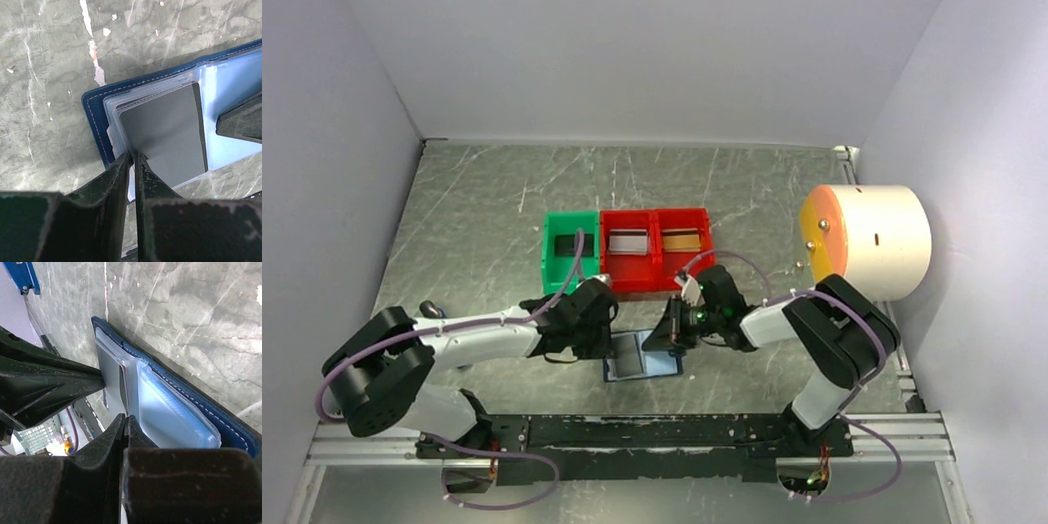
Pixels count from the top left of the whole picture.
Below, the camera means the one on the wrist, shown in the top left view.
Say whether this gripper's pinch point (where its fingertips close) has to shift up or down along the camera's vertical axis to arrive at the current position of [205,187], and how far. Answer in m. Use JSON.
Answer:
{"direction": "down", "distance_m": 0.037}

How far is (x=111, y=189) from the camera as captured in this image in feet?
0.278

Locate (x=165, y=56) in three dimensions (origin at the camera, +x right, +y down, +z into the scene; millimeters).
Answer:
(22, -47, 136)

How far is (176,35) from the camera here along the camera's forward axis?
13.2 centimetres

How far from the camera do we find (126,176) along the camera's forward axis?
9.9 cm

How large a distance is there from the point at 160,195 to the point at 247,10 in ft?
0.456

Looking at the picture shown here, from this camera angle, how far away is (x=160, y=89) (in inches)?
5.19

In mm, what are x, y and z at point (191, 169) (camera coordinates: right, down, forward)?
(49, 32, 171)

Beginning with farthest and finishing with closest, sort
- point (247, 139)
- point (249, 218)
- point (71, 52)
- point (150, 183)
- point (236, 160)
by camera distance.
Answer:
point (236, 160), point (247, 139), point (71, 52), point (150, 183), point (249, 218)

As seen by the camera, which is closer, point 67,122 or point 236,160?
point 67,122

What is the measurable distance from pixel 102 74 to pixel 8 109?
0.056 meters

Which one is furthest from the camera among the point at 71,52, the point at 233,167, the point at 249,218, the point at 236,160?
the point at 233,167

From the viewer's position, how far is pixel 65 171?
0.493 ft

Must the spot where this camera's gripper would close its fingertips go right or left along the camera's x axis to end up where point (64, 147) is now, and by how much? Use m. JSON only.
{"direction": "left", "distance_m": 0.051}

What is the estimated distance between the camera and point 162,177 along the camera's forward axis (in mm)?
167

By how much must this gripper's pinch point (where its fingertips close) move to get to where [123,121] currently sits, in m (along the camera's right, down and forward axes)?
(-0.012, -0.025, -0.014)

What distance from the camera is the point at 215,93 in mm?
145

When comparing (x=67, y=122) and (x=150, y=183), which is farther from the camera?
(x=67, y=122)

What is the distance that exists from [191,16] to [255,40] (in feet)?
0.185

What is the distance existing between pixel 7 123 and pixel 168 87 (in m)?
0.097

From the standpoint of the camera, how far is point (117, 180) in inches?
3.73

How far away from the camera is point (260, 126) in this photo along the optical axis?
0.132 meters

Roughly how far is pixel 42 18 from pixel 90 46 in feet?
0.085

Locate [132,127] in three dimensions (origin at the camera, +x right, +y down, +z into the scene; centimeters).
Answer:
(0.1, -0.2, 13.8)

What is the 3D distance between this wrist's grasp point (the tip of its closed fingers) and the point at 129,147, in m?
0.013

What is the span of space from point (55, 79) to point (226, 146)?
5.37 inches

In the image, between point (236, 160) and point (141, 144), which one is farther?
point (236, 160)
